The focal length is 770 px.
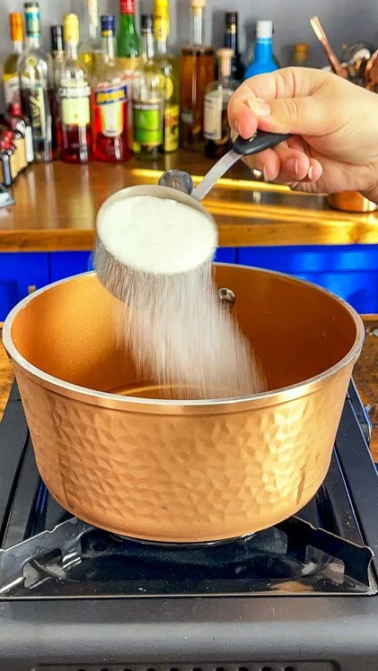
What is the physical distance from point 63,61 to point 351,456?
1.43 m

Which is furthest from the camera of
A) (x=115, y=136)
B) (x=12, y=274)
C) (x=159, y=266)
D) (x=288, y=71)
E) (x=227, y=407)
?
(x=115, y=136)

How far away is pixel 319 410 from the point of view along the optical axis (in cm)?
51

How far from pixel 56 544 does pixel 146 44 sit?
4.98 ft

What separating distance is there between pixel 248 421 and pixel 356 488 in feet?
0.64

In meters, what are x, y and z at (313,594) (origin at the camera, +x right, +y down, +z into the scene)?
(0.08, 0.17, 0.52)

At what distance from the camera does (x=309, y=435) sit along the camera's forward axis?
1.70 ft

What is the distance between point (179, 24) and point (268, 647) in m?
1.75

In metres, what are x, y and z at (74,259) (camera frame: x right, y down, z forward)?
(-0.22, -0.15, 1.49)

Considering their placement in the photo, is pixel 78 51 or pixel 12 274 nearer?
pixel 12 274

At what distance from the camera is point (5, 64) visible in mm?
1909

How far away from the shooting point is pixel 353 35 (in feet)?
6.47

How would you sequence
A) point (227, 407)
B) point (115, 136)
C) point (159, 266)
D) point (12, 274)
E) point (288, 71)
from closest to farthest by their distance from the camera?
point (227, 407) → point (159, 266) → point (288, 71) → point (12, 274) → point (115, 136)

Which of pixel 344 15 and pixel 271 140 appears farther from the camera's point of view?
pixel 344 15

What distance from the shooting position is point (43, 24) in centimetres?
193

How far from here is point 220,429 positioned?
47cm

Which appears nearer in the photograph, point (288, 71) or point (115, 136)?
point (288, 71)

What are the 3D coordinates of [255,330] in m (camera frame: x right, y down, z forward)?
(0.06, 0.00, 0.73)

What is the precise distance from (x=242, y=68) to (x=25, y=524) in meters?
1.56

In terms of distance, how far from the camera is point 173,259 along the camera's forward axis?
2.17 ft

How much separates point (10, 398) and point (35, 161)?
1.24 m

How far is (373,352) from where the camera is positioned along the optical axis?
2.94ft

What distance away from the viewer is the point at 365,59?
1583 mm
